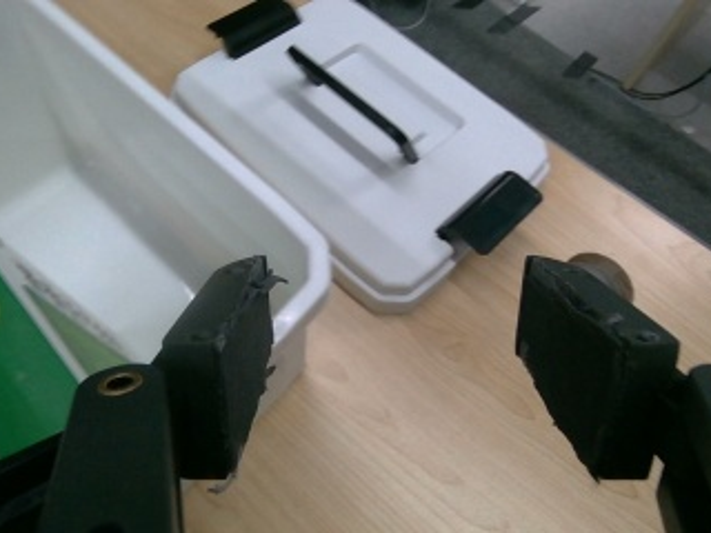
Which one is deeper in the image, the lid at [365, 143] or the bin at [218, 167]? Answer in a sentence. Out of the bin at [218, 167] and the lid at [365, 143], the one further from the camera is the lid.
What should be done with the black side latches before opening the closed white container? Unclip them first
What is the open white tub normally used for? Holding or storing things
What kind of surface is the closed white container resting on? It is resting on a light wood-grain tabletop.
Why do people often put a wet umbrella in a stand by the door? It keeps the dripping water from making the floor wet.
